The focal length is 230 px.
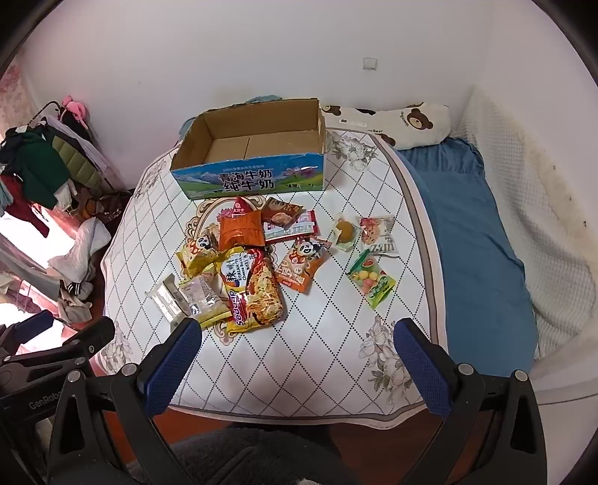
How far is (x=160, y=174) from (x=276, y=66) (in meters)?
0.943

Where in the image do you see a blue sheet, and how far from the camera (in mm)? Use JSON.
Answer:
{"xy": [467, 239], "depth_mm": 792}

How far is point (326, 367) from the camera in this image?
1.246 ft

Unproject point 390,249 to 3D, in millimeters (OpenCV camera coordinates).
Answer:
(186, -5, 436)

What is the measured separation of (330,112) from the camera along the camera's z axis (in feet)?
3.804

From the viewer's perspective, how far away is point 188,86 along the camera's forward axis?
105.2cm

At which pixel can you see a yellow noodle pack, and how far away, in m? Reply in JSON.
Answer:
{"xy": [249, 287], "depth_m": 0.422}

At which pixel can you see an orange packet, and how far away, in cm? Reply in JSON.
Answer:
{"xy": [241, 230], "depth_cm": 45.0}

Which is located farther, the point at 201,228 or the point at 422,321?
the point at 201,228

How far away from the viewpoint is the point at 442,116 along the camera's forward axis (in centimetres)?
97.4

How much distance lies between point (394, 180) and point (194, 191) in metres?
0.473

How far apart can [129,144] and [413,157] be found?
205.3cm

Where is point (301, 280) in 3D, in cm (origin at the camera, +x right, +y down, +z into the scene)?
(0.7, 5.2, 42.0)

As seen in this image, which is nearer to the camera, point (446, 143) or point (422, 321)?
point (422, 321)

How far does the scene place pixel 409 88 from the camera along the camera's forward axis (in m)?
0.999

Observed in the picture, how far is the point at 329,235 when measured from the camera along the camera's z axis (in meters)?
0.454

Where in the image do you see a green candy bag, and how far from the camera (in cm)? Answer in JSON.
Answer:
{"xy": [372, 280], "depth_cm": 41.7}

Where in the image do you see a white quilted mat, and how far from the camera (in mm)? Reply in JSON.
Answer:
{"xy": [336, 336], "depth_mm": 392}

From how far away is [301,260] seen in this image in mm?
433

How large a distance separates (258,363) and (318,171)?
39.1 centimetres

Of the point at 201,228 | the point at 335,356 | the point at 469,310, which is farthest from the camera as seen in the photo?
the point at 469,310

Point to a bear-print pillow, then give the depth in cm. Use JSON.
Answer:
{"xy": [411, 119], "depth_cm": 102.3}

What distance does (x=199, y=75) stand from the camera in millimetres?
994
